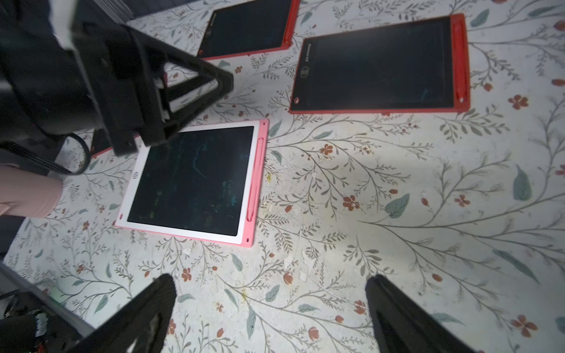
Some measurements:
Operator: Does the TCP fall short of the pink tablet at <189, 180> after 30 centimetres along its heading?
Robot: no
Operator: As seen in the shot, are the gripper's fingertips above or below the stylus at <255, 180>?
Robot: below
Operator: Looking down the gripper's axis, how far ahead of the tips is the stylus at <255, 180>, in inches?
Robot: 7.9 inches
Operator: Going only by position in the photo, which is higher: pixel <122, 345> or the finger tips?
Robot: the finger tips
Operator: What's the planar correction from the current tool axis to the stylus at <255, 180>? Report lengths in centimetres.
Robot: 3.0 centimetres left; 5.4 centimetres down
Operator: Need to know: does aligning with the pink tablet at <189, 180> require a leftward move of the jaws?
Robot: yes
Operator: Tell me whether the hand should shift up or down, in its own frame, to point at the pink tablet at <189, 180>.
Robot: down
